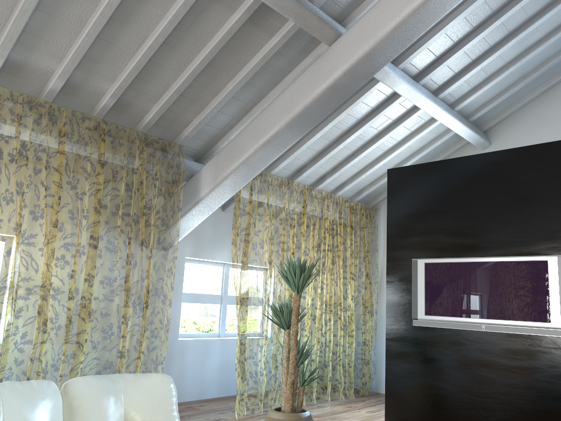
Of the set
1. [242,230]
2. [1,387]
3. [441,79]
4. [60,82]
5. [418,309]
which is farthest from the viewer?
[242,230]

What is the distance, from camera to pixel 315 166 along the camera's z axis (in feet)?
19.0

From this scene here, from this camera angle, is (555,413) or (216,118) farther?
(216,118)

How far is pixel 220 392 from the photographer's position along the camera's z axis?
229 inches

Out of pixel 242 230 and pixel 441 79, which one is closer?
pixel 441 79

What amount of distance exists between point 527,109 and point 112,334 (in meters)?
7.69

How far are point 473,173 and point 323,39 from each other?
1.92m

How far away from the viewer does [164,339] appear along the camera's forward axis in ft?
30.6

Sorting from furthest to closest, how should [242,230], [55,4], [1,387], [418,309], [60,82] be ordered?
[242,230] → [418,309] → [60,82] → [55,4] → [1,387]

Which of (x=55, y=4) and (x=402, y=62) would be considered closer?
(x=55, y=4)

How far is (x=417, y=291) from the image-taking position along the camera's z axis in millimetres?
4676

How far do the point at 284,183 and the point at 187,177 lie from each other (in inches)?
278

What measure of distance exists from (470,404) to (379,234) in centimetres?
316

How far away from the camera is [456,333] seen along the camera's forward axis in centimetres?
441

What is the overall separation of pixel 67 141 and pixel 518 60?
24.7ft

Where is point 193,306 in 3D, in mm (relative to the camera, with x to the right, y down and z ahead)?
(-1042, 1153, 5827)

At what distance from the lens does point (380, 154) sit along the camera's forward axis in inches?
240

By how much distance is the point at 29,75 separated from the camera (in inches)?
144

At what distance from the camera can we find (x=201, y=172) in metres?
4.78

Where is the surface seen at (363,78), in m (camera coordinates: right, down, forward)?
(0.66, -1.05, 3.89)

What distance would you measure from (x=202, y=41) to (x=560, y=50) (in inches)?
157

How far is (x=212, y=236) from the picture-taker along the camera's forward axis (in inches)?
234

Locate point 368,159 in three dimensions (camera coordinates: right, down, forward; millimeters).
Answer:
(1116, -646, 6128)
